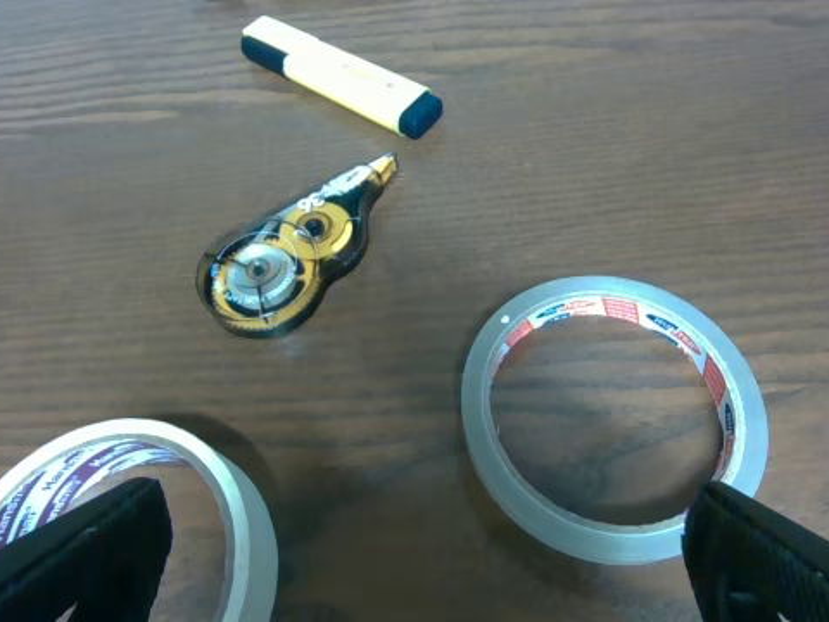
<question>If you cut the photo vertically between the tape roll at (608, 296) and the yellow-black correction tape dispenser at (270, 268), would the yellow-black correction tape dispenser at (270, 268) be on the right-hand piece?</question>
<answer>no</answer>
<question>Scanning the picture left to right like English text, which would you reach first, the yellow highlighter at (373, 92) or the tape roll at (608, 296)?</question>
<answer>the yellow highlighter</answer>
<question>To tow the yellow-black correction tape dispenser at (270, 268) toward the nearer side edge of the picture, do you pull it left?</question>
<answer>yes</answer>
